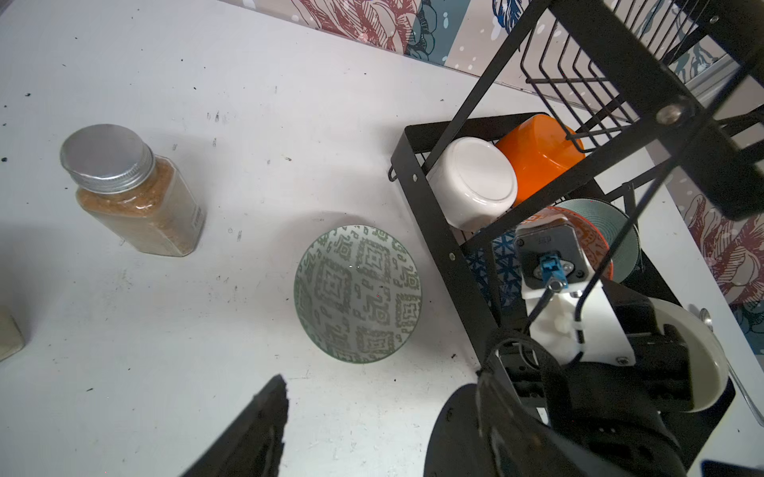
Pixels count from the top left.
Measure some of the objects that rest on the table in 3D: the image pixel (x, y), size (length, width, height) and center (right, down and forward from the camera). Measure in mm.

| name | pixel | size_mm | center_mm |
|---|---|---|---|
| glass spice jar | [139, 194] | [50, 47, 115] | [-186, -23, 215] |
| green patterned bowl | [357, 291] | [116, 115, 49] | [-26, 53, 272] |

